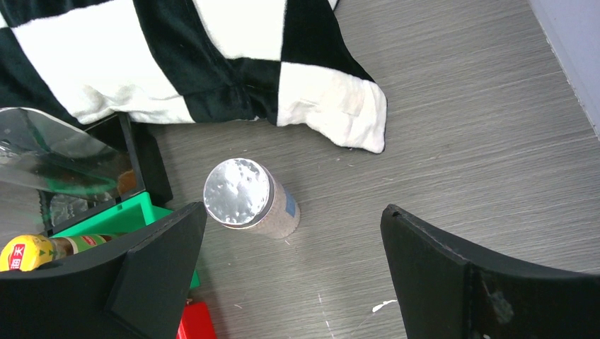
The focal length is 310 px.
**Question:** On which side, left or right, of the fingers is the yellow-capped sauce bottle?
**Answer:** Left

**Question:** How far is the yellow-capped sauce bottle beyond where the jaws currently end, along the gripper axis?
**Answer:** 1.3 centimetres

